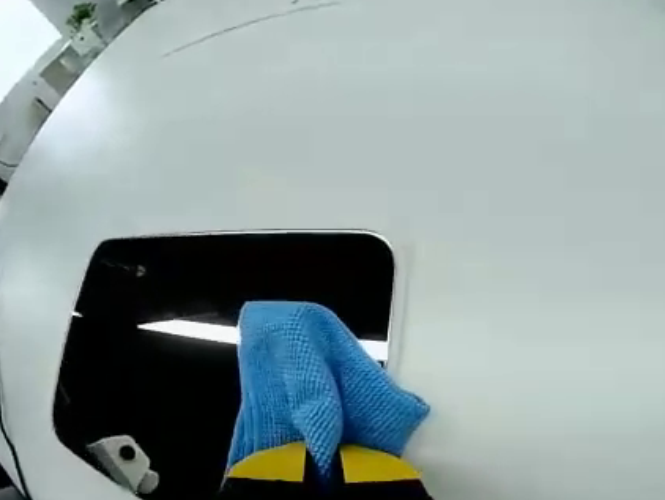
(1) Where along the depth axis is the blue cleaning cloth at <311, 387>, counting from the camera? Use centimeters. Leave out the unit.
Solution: 10.0
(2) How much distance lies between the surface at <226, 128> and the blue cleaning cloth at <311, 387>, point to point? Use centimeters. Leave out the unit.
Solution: 20.6
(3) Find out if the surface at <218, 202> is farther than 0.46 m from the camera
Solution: no
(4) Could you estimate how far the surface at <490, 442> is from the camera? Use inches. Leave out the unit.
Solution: 4.2
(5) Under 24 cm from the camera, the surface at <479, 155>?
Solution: yes
